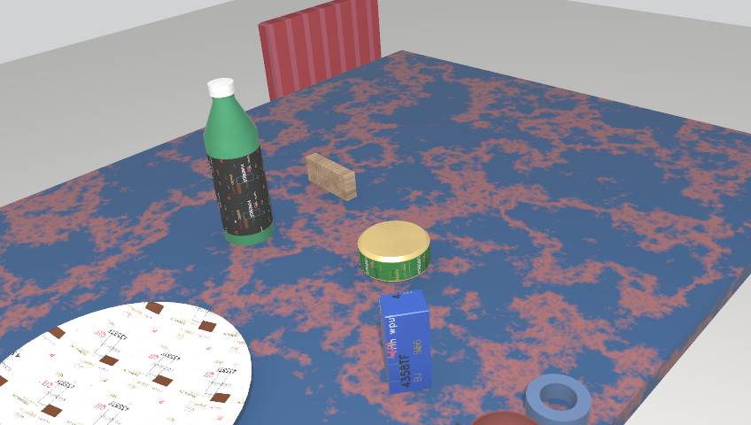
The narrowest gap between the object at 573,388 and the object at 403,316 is 86mm.
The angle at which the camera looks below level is 31°.
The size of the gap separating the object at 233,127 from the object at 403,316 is 287mm.
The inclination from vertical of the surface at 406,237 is 90°.
